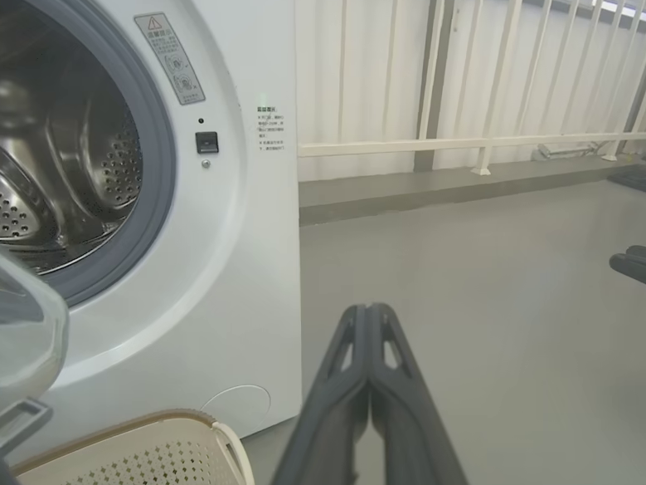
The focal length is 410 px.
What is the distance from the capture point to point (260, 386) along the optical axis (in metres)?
0.588

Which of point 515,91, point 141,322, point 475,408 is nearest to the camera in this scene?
point 141,322

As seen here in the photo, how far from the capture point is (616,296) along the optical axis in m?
0.982

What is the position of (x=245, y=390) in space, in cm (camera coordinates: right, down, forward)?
(-10.4, 20.2, 57.9)

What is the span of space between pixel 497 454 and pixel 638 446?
0.800 feet

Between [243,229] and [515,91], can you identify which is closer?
[243,229]

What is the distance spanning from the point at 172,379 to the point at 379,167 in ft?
4.224

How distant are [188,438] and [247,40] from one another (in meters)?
0.465

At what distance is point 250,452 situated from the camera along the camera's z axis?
614mm

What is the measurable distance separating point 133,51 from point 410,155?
1410mm

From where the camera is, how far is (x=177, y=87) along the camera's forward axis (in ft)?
1.325

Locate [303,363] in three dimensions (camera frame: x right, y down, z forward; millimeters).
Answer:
(-34, 224, 772)

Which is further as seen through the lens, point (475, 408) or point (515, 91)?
point (515, 91)

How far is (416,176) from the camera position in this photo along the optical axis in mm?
1669

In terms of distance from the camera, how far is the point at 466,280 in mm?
1063

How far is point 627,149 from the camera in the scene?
1900 millimetres

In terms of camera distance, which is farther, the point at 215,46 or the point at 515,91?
the point at 515,91

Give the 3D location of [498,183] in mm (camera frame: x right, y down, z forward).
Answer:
(714, -242, 1596)

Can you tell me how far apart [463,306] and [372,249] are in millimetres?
355

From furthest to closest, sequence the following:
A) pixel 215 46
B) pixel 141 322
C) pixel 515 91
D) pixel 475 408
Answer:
1. pixel 515 91
2. pixel 475 408
3. pixel 141 322
4. pixel 215 46

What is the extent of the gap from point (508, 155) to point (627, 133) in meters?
0.732

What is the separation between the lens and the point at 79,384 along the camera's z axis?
0.472 meters

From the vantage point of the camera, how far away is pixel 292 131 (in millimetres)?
451
